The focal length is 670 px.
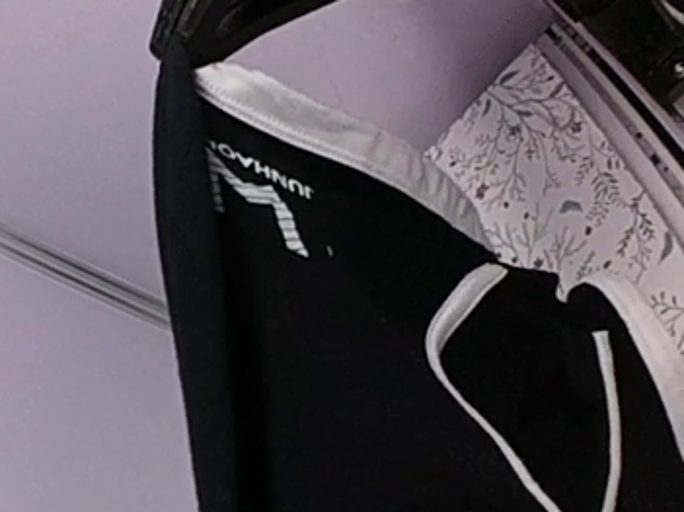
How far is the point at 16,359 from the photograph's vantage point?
839 millimetres

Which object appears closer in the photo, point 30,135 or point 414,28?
point 414,28

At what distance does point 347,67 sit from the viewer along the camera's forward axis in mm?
811

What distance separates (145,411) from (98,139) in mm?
402

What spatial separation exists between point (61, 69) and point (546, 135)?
59.2 cm

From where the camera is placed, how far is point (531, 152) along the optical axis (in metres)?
0.657

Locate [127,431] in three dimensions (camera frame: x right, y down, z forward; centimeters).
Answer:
(-30.2, 24.9, 88.5)

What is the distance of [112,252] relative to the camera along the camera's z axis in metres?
0.993

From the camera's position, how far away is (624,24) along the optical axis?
0.546 metres

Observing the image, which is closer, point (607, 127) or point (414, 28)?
point (607, 127)

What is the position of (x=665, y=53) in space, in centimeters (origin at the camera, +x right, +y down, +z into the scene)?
(29.1, -18.1, 53.3)

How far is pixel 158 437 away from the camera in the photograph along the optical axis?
2.997 feet

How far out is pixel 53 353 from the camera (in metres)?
0.888

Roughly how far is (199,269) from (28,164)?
0.841 metres

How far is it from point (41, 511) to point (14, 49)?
1.953 feet

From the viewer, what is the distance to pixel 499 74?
82.3 centimetres
